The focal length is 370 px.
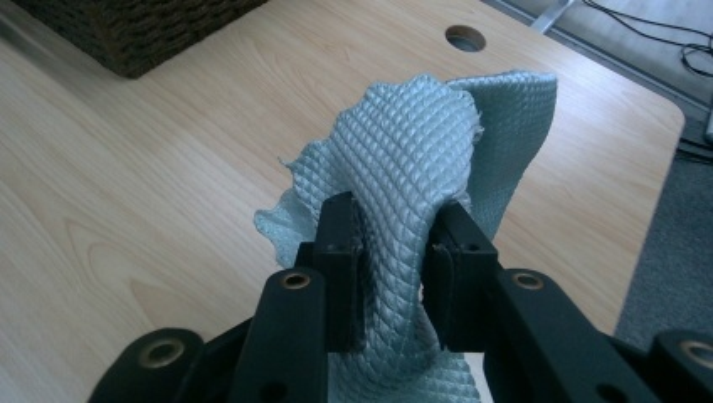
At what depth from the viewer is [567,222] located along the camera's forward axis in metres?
0.32

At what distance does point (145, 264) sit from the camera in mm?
254

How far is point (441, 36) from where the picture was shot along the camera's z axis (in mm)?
423

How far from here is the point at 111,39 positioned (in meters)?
0.30

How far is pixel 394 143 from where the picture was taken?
94 mm

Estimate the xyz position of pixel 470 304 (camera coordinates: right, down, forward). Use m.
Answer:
(0.024, 0.022, 0.075)

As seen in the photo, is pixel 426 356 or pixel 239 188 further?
pixel 239 188

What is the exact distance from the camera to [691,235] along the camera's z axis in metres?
1.20

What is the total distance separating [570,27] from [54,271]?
1814mm

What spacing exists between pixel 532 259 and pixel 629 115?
236mm

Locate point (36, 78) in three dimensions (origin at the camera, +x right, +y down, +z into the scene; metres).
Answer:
(-0.282, -0.109, 0.321)

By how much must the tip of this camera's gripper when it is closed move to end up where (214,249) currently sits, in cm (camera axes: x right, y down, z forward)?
(-11.2, 2.9, 15.3)

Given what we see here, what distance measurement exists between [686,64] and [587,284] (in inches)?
63.84

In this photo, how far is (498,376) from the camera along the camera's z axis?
70 millimetres

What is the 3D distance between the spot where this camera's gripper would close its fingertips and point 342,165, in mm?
22

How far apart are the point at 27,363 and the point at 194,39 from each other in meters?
0.30

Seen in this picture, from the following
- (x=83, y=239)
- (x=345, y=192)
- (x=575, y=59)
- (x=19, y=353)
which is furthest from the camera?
(x=575, y=59)

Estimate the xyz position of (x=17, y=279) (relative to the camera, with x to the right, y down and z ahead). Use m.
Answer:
(-0.222, 0.052, 0.239)

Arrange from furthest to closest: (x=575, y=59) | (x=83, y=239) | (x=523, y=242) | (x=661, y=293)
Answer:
(x=661, y=293) > (x=575, y=59) > (x=523, y=242) > (x=83, y=239)

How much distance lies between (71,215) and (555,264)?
14.67 inches

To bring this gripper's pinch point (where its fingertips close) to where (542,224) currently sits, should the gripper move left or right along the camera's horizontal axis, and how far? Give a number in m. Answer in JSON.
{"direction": "right", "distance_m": 0.151}

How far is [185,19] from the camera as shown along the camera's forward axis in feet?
1.12

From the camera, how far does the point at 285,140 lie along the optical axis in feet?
1.05

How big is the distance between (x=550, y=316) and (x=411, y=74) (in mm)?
358

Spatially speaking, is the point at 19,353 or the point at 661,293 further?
the point at 661,293

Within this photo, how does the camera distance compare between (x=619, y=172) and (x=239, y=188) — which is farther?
(x=619, y=172)

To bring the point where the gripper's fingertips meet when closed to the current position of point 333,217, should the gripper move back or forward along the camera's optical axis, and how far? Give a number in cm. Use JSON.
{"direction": "back", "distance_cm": 2.3}
